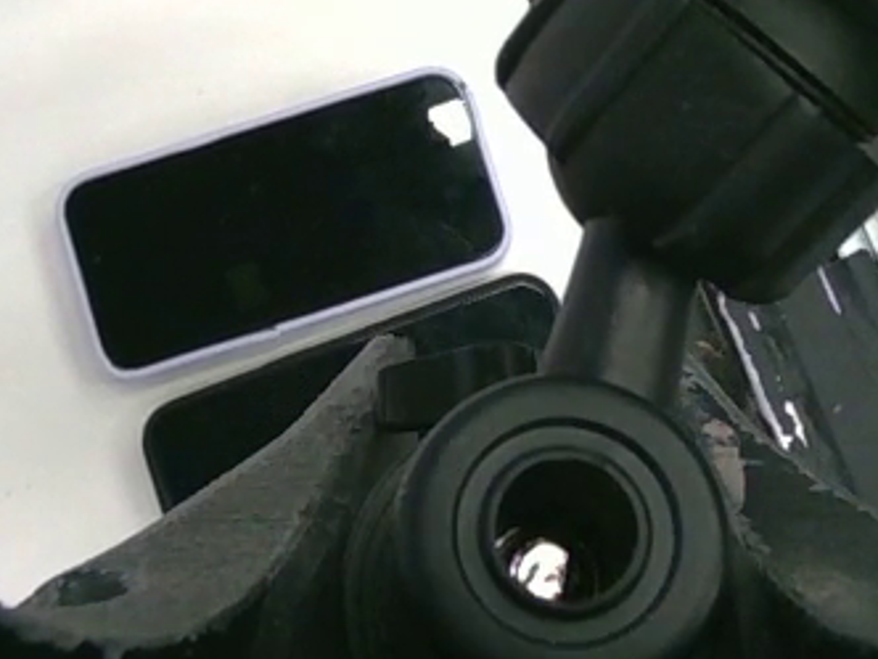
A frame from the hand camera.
The phone seen at (294,218) has a width of 2.9 inches.
From one end to the other, the phone seen at (294,218) is roughly 5.8 inches.
